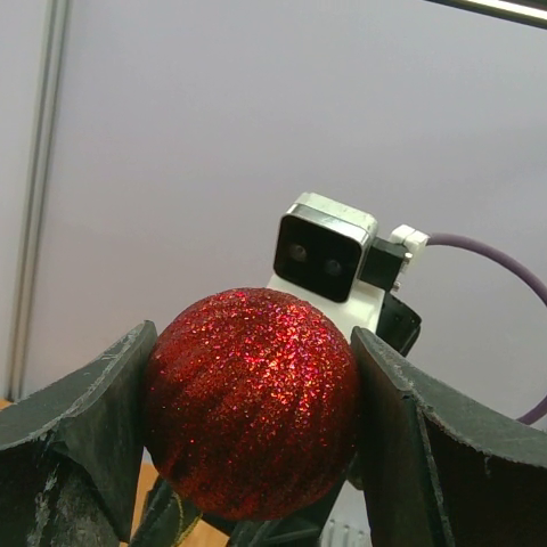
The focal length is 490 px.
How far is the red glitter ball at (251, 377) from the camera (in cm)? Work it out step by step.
Physical size ≈ 5.2 cm
Edge pixels: (251, 288), (251, 519)
Apparent size = 519 − 288 = 231 px
Depth = focal length × physical size / apparent size = 490 × 5.2 / 231 = 11.0 cm
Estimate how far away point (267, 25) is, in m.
0.747
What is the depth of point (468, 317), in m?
0.787
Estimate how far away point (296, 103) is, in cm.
77.2
